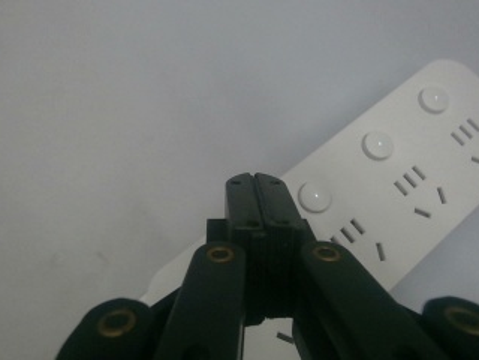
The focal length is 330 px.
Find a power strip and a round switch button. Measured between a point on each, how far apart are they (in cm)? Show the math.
Power strip: at (388, 186), depth ≈ 15.2 cm
Round switch button: at (315, 195), depth ≈ 14.8 cm
Offset in the image plane ≈ 3.6 cm
Depth offset = 15.2 - 14.8 = 0.4 cm
Straight-line distance = √(offset in the image plane² + depth offset²) = √(3.6² + 0.4²) = 3.6 cm
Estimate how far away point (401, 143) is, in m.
0.159
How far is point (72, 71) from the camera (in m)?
0.199
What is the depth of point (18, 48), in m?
0.201
